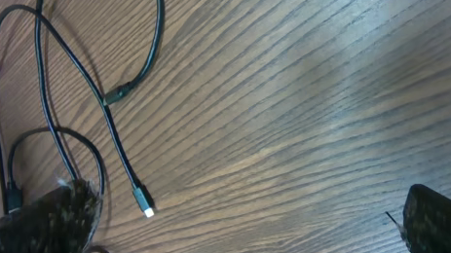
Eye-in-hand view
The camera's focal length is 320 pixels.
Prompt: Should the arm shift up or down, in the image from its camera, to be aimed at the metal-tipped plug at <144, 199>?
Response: Down.

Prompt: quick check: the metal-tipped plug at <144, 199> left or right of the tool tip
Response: Left.

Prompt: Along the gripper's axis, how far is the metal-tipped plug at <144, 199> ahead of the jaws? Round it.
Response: 16 cm.

